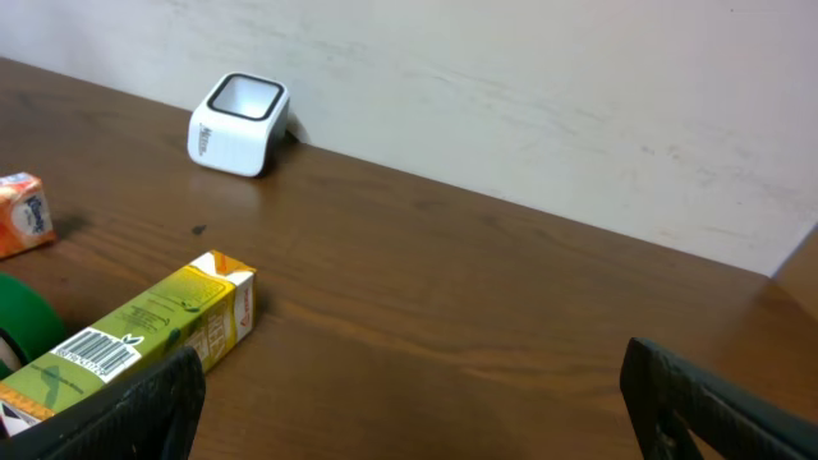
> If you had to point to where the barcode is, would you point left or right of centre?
Left
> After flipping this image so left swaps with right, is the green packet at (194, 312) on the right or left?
Right
